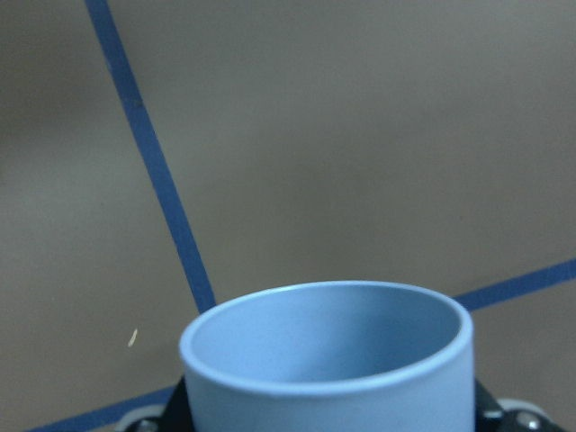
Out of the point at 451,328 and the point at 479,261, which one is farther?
the point at 479,261

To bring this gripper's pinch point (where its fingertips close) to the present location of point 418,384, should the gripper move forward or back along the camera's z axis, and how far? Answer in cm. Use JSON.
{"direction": "back", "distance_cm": 5.2}

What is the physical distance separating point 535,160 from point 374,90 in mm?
86

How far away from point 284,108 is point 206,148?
0.140 feet

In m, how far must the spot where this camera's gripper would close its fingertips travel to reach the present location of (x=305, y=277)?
0.06

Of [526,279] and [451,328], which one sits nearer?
[451,328]

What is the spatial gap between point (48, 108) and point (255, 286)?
134 mm

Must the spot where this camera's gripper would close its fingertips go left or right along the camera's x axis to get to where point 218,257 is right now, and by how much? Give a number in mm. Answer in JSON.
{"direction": "left", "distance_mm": 49}

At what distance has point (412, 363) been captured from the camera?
0.504ft

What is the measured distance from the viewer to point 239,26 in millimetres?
196

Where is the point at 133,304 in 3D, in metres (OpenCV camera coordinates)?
(-0.082, 0.047, 0.212)

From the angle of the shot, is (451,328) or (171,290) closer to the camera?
(451,328)

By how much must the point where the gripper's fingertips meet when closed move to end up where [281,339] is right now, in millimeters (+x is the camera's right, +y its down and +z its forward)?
(-15, -11, 0)

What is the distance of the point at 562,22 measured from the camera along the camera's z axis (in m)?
0.19

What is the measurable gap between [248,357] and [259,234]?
7.1 centimetres

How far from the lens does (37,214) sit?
208 mm

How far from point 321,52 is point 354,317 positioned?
0.12m

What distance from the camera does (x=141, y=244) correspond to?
209mm

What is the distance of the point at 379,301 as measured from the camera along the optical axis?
0.560ft

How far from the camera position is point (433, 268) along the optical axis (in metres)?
0.21

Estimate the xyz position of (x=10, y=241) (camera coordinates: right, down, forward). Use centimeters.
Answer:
(-14.4, 1.4, 21.0)

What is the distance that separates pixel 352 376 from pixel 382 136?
11.0 cm

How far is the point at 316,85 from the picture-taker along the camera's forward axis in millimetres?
199

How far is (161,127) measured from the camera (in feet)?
0.67

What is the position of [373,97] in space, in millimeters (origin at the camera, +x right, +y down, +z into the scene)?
(39, -55, 199)
